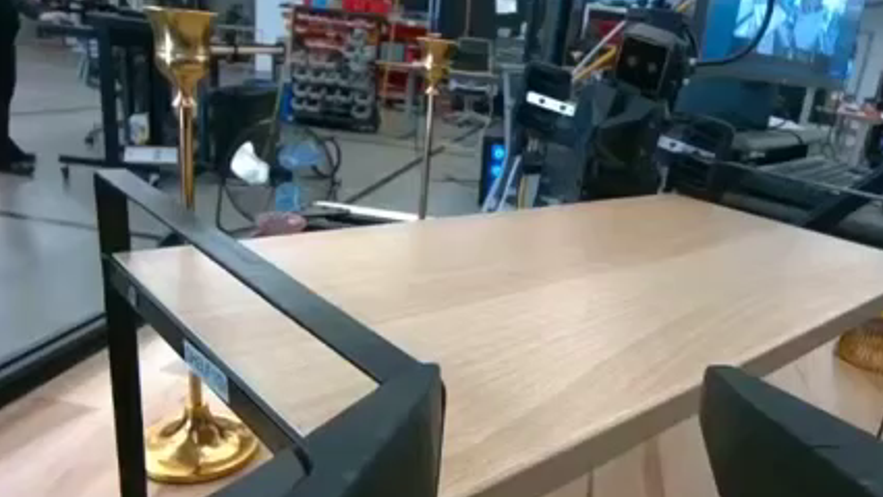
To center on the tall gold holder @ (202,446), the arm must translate left.
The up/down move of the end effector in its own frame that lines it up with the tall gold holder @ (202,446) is 154 mm down.
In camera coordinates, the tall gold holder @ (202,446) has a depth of 360 mm.
